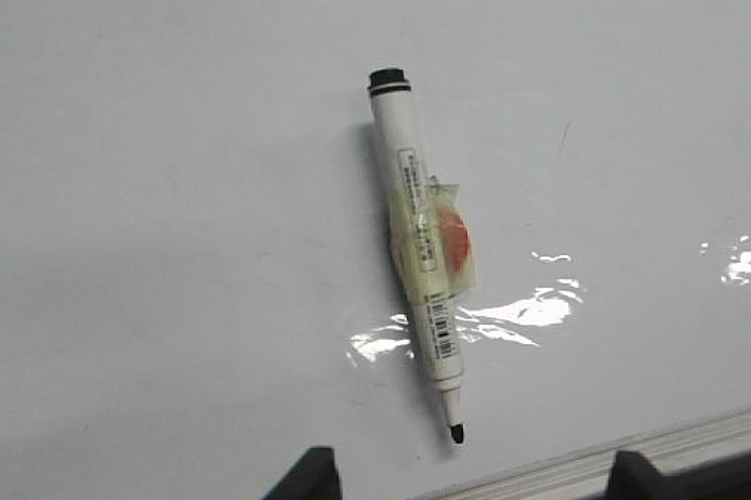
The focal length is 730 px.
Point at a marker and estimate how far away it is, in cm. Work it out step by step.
Pixel: (414, 224)
Endpoints: (385, 70), (453, 439)
Apparent size = √((453 − 385)² + (439 − 70)²) = 375 px
Real size ≈ 13.7 cm
Distance from the camera = focal length × real size / apparent size = 730 × 13.7 / 375 = 26.7 cm
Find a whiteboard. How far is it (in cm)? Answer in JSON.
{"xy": [695, 158], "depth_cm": 31.3}
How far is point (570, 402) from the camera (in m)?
0.30
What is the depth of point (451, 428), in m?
0.28
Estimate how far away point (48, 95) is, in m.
0.26
